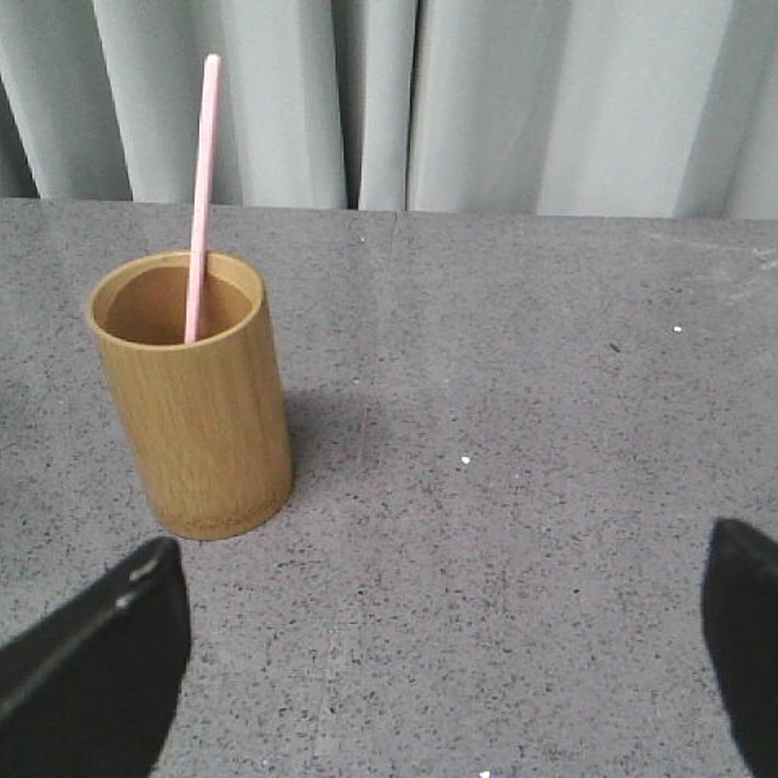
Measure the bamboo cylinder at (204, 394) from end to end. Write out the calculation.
Actual size ~ 14.7 cm
Opposite edges: (160, 253), (247, 528)
Size in pixels = sqrt((247 - 160)**2 + (528 - 253)**2) = 288 px
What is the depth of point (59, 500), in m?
0.438
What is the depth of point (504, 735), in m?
0.344
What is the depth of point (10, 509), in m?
0.433
